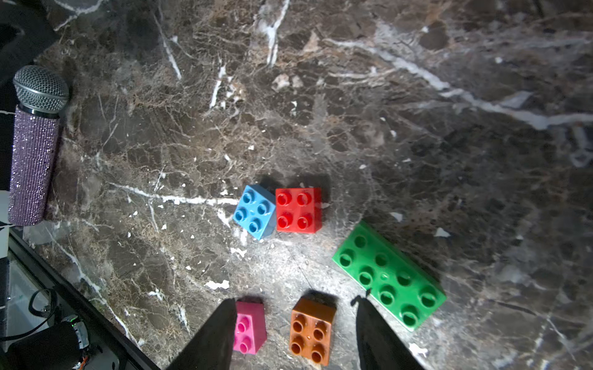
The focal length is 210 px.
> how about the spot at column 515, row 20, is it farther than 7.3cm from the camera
yes
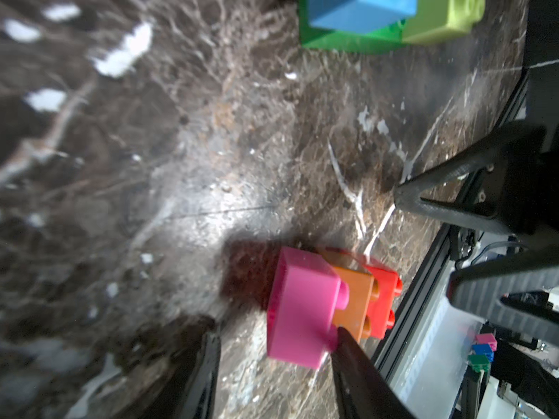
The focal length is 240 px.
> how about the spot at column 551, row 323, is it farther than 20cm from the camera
no
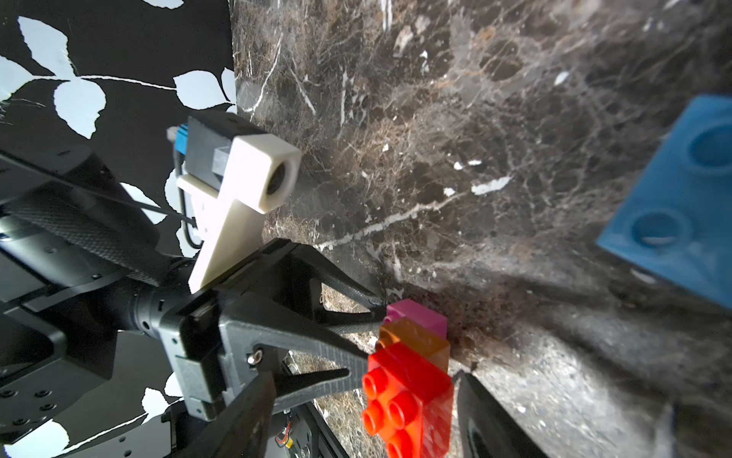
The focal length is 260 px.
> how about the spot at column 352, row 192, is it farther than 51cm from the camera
no
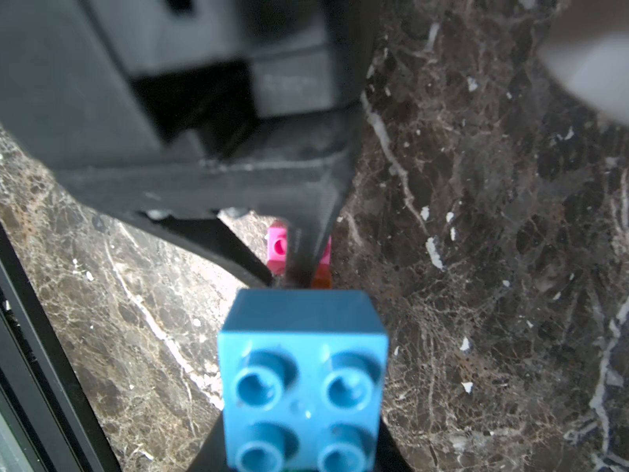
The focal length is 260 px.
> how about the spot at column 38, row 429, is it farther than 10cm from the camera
yes
